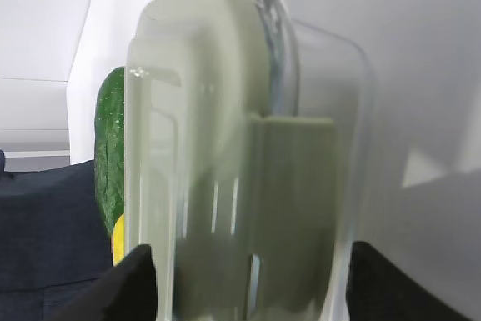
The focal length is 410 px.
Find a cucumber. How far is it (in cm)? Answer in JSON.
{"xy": [111, 97], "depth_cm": 32.9}
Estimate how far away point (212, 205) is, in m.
0.100
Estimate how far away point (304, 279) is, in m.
0.106
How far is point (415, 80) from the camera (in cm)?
11.6
